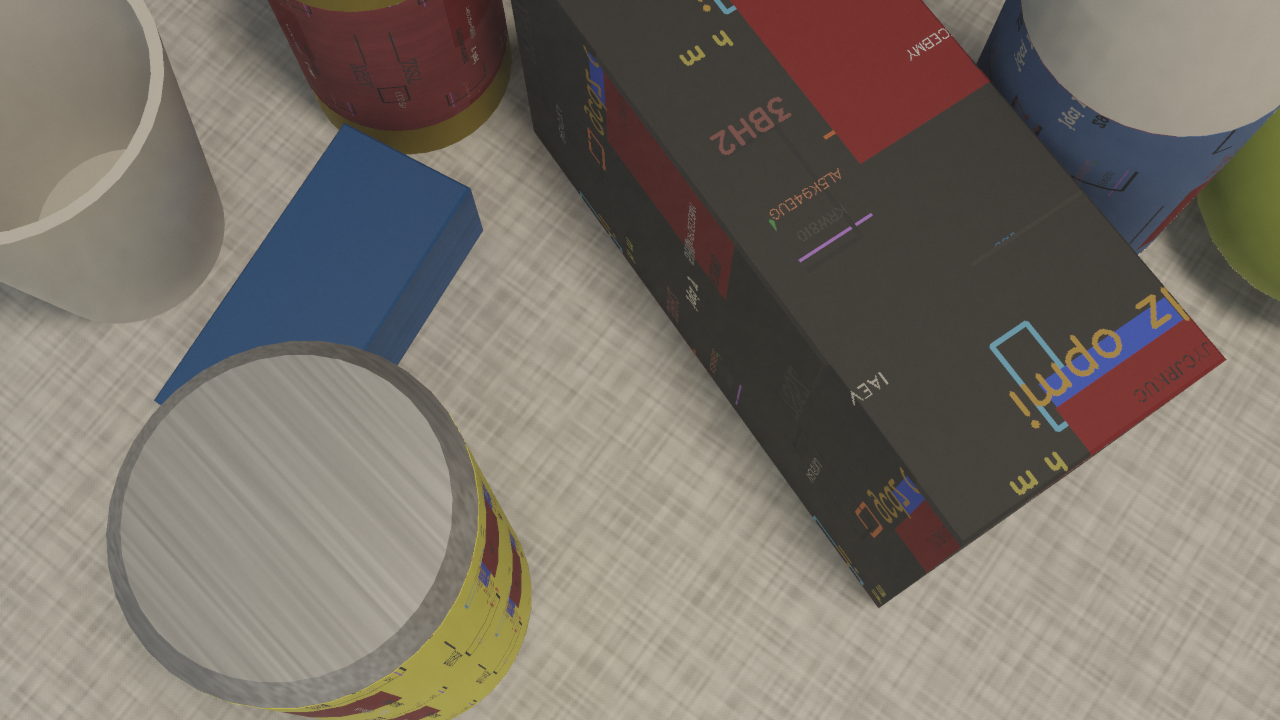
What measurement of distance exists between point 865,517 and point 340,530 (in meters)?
0.128

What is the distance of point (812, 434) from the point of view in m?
0.306

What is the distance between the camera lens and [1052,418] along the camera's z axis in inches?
10.33

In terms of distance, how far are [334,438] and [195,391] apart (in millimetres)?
27

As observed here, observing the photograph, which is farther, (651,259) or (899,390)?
(651,259)

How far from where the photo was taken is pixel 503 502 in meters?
0.358

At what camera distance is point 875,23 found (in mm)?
289

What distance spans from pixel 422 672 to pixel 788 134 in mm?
132

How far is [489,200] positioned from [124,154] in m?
0.113

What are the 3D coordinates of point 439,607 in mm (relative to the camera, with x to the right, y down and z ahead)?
(-35, 43, 231)

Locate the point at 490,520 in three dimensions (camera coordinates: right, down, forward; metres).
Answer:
(-0.029, 0.031, 0.256)

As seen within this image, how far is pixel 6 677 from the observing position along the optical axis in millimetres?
345

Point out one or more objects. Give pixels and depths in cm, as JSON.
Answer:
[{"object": "block", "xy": [346, 259], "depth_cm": 34.7}]

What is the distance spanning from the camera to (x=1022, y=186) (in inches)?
10.92

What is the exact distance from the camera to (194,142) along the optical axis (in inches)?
13.34

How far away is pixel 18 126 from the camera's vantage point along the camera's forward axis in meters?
0.360

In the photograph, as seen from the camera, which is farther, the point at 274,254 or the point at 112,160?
the point at 112,160

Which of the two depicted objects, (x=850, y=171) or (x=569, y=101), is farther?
(x=569, y=101)
